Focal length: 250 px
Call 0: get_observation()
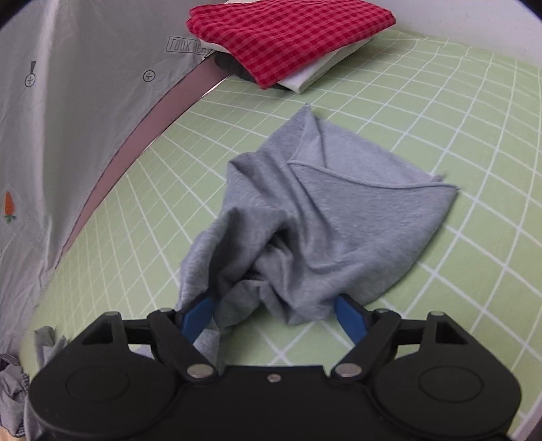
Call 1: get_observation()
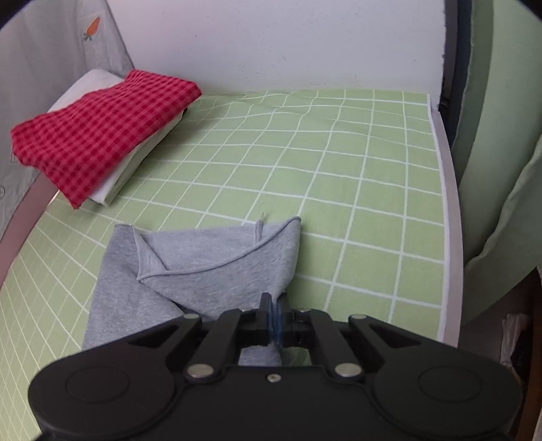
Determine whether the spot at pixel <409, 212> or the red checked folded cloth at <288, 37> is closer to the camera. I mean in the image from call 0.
the spot at pixel <409, 212>
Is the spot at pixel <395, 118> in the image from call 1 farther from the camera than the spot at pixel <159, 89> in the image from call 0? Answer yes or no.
no
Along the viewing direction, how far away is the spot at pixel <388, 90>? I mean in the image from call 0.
246 mm
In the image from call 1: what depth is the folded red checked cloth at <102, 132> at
263 mm
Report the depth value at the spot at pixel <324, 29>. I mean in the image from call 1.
266 mm
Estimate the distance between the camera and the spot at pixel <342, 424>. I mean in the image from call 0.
38 mm
